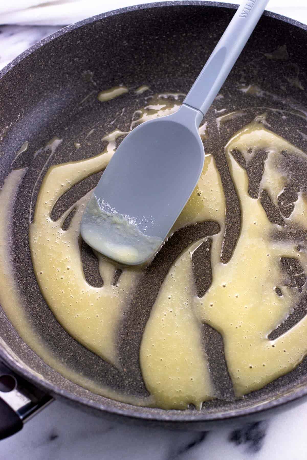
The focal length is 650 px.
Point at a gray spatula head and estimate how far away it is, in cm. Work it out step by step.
Location: (145, 188)
Edge pixels: (105, 254), (192, 108)
Apparent span = √((192 − 105)² + (254 − 108)²) = 170 px
True span ≈ 9.5 cm
Depth = focal length × true span ÷ apparent span = 650 × 9.5 ÷ 170 = 36.3 cm
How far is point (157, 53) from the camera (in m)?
0.43
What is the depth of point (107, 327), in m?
0.35
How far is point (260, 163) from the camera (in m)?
0.40
